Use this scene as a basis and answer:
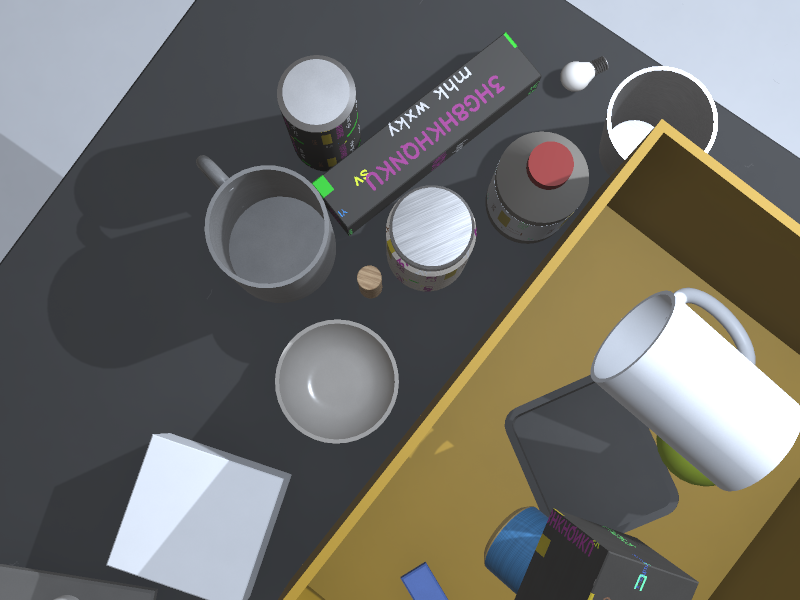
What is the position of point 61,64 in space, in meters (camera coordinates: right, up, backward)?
(-0.470, 0.327, -1.635)

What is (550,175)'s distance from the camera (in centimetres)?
77.4

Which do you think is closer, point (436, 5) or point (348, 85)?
point (348, 85)

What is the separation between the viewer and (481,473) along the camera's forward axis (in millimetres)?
892

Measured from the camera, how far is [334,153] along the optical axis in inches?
33.76

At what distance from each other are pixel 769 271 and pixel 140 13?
1.120 meters

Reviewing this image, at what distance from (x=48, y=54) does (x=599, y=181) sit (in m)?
0.996

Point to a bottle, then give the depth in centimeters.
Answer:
(536,187), 79.1 centimeters

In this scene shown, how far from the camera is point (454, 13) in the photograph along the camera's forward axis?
36.64 inches

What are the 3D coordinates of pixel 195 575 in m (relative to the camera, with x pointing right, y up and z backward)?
(-0.142, -0.192, -0.820)

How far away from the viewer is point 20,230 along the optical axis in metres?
1.611

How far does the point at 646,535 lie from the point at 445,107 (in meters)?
0.356

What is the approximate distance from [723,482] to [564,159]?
9.04 inches

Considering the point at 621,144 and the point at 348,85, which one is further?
the point at 621,144

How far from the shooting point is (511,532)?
77.9cm

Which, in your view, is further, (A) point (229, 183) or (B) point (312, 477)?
(B) point (312, 477)

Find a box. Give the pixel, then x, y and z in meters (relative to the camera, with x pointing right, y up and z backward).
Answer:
(198, 519), at (-0.141, -0.153, -0.824)

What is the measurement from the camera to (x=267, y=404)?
0.899 m

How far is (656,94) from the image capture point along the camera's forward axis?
2.847ft
